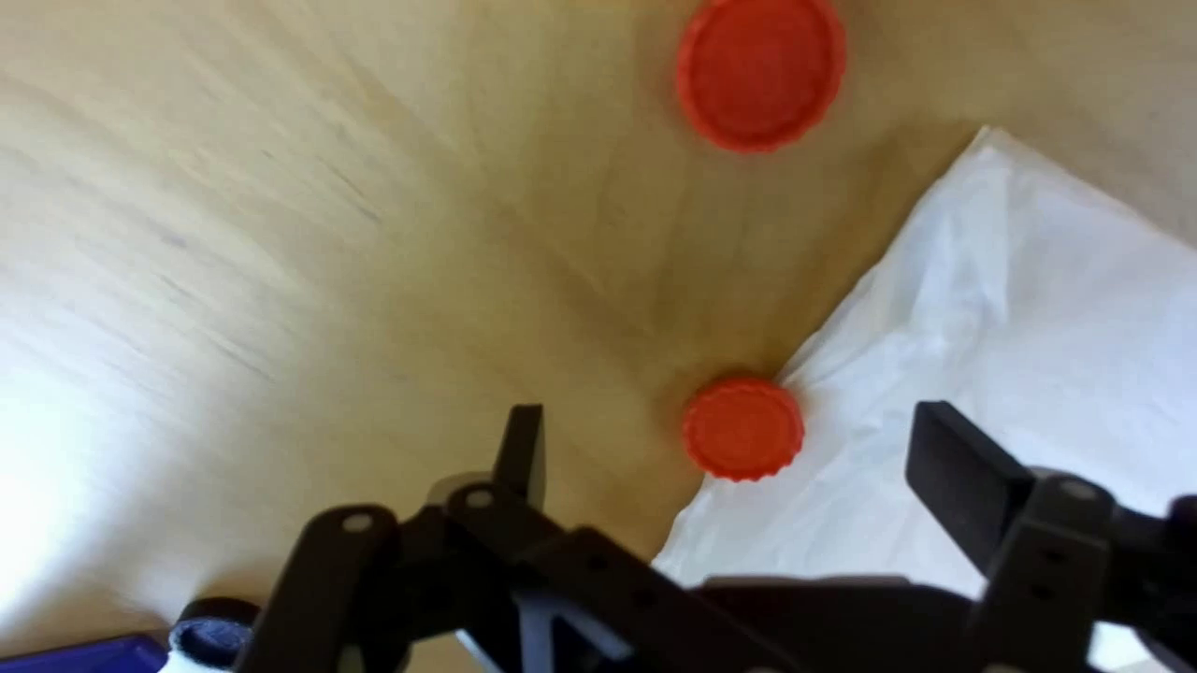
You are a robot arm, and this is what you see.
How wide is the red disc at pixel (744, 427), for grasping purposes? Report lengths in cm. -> 3.3 cm
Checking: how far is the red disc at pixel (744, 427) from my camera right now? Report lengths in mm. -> 183 mm
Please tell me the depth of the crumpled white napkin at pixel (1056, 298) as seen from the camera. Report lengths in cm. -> 17.1 cm
